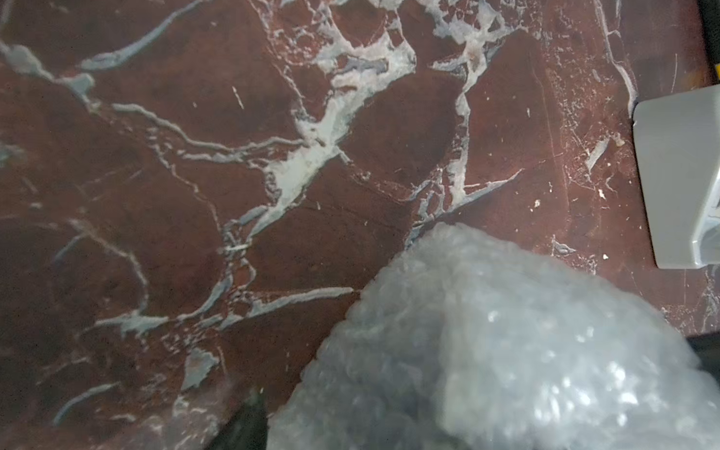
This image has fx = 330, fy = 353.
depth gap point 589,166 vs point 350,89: 7.0 cm
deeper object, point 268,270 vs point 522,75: point 522,75
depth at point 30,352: 10.2 cm
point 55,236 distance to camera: 10.4 cm
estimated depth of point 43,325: 10.3 cm
